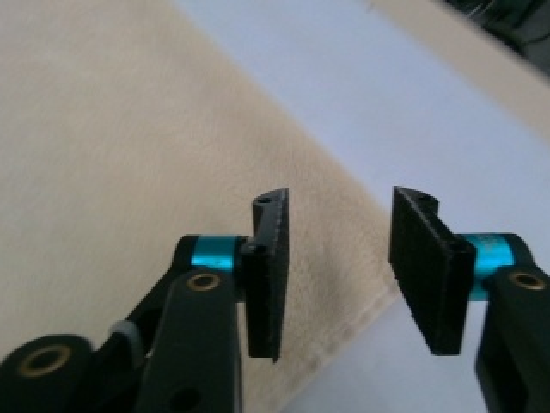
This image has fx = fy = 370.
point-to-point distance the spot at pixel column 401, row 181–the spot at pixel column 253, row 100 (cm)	8.8
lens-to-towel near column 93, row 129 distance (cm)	18.5
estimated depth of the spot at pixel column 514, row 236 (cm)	7.7
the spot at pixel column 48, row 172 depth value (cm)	17.3
